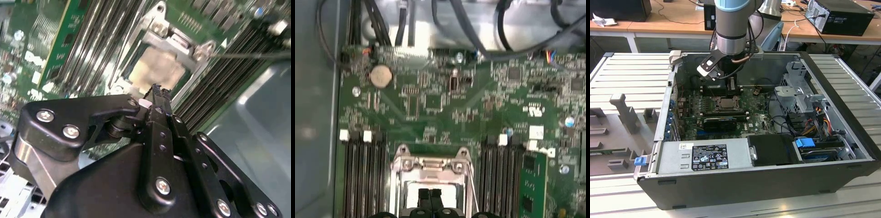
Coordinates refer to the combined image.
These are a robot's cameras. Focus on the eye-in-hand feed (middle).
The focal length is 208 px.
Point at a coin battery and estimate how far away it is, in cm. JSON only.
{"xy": [381, 76], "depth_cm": 18.7}
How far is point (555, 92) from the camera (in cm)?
19.0
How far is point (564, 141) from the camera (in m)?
0.188
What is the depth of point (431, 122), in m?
0.191
